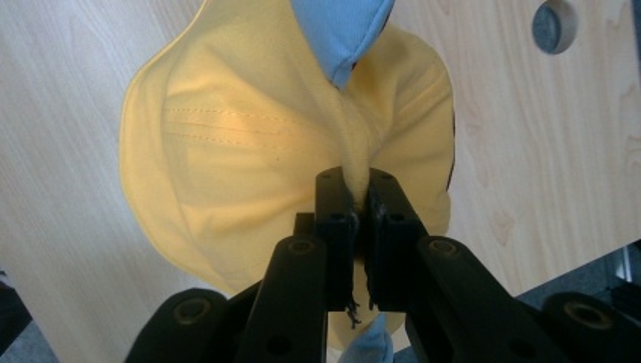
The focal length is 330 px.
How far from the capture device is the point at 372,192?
0.310 ft

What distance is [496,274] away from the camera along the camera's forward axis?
34.3 centimetres

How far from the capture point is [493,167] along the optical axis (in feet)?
1.05

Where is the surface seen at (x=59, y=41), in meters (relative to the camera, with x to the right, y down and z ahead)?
(-0.189, -0.101, 0.237)

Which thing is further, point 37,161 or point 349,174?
point 37,161

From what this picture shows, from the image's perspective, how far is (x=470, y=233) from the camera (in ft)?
1.08

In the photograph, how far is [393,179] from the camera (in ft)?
0.34

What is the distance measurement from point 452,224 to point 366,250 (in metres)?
0.26

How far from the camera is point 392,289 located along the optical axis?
0.267 feet

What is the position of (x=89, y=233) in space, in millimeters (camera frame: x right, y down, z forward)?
(-185, 42, 262)

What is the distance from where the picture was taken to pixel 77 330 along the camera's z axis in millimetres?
272

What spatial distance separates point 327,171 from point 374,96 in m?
0.03

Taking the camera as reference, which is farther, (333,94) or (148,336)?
(333,94)

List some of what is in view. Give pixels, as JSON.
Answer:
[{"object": "hat", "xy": [229, 152]}]

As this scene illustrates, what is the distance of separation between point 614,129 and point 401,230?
15.53 inches

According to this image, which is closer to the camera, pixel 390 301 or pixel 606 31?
pixel 390 301

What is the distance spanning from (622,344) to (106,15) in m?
0.31

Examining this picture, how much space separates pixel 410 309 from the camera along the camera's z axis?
0.08 meters
